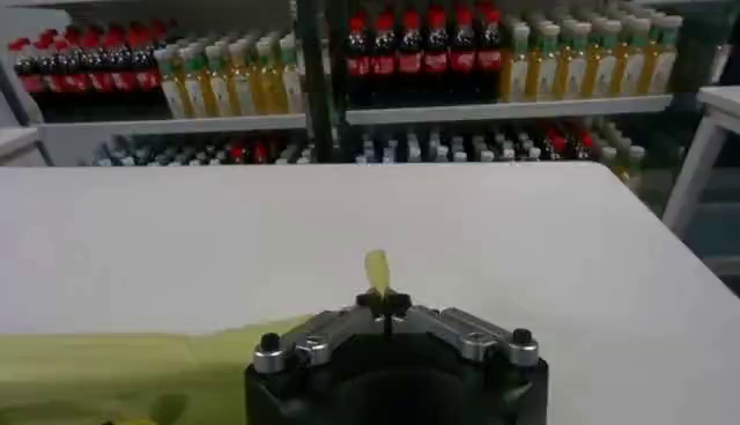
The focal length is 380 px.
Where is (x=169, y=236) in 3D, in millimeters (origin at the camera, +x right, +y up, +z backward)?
(-258, -20, -478)

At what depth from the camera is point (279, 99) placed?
43.93 inches

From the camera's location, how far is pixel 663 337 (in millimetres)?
307

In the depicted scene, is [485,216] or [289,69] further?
[289,69]

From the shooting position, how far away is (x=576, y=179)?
543 millimetres

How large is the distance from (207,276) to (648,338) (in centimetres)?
41.2

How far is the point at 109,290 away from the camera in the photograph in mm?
395

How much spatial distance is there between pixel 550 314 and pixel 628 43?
982mm

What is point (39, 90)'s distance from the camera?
1140mm

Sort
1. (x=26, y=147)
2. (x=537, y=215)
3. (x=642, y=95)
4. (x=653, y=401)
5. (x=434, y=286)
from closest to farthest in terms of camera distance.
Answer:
(x=653, y=401) → (x=434, y=286) → (x=537, y=215) → (x=26, y=147) → (x=642, y=95)

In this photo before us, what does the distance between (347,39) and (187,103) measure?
515 mm

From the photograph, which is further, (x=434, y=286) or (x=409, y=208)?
(x=409, y=208)

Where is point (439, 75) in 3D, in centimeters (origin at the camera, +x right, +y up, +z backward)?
(18.0, 39.8, -105.4)

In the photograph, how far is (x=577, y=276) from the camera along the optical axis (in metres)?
0.373

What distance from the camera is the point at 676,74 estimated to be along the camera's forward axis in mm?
996

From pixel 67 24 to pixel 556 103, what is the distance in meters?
1.747

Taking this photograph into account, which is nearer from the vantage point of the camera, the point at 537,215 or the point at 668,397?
the point at 668,397

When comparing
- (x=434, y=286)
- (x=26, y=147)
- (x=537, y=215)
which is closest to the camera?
(x=434, y=286)

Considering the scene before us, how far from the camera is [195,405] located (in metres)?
0.258

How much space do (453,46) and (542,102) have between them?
286mm

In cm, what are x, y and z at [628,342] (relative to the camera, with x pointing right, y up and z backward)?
(20.4, -9.8, -30.5)

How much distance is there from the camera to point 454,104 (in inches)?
41.96

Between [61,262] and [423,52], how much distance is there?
0.924m
